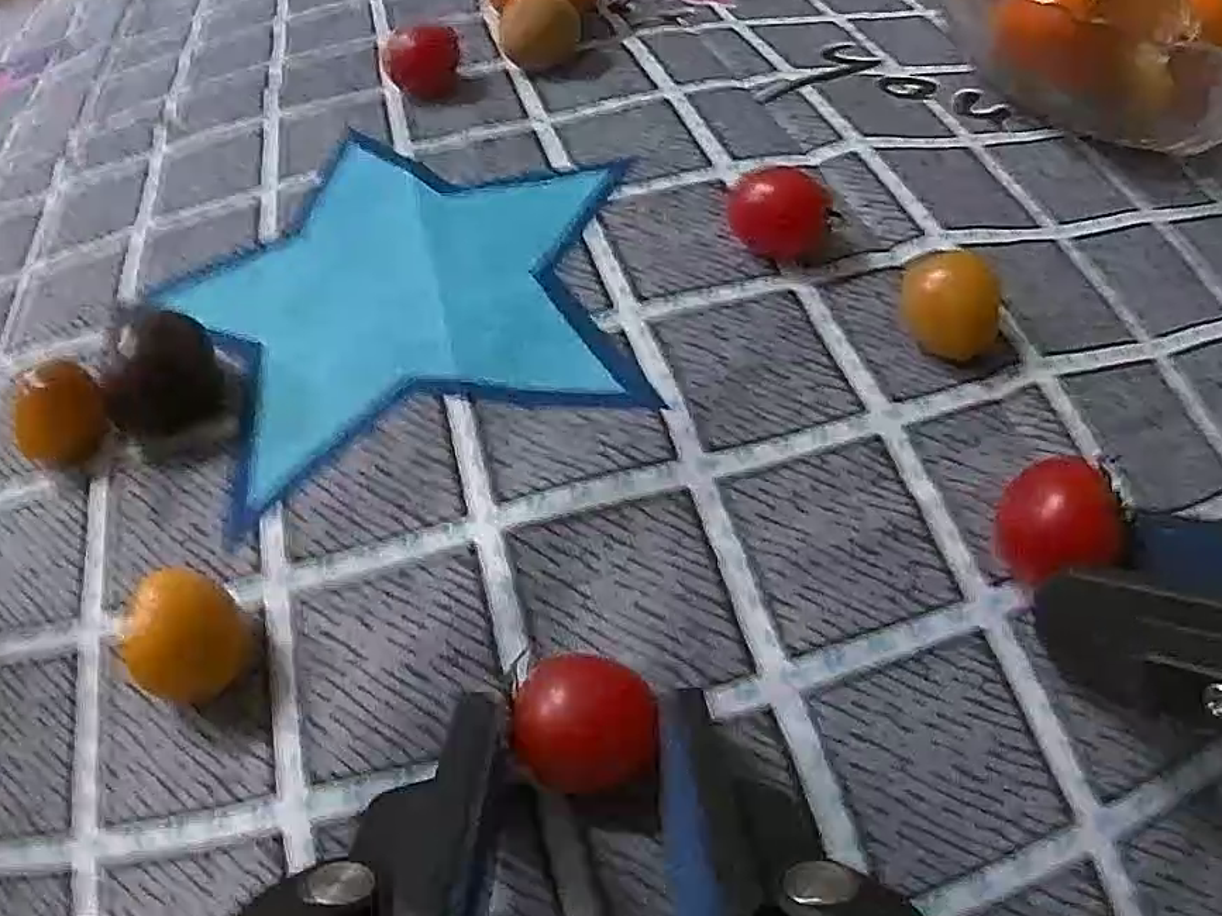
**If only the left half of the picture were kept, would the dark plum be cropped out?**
No.

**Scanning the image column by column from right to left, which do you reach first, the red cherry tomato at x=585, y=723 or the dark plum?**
The red cherry tomato.

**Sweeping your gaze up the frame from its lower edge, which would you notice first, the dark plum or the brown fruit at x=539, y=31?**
The dark plum.

